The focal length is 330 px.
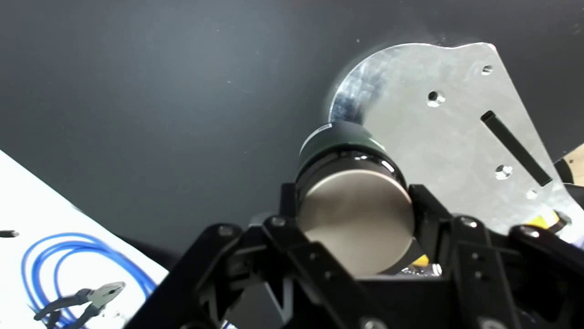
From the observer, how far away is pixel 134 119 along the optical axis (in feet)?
1.19

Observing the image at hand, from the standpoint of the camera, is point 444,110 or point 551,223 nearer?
point 444,110

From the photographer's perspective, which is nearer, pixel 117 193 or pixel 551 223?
pixel 551 223

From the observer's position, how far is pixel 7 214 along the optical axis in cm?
43.1

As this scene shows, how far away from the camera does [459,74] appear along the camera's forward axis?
292mm

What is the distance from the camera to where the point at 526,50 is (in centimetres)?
30.0

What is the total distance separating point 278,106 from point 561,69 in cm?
26.1

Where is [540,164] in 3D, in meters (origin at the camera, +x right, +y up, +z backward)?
(0.232, 0.002, -0.315)

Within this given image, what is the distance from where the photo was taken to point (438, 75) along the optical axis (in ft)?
0.97

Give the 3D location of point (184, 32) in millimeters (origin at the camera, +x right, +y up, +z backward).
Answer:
(-106, 129, -324)

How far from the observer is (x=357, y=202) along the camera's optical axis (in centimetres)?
15.3

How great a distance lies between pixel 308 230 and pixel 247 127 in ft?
0.71

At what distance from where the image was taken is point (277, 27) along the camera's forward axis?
1.030ft

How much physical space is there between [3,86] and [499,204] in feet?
1.76

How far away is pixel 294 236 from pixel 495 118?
27.0 centimetres

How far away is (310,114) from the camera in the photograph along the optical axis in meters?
0.34

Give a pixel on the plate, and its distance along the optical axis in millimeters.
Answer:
[461, 142], 315 millimeters
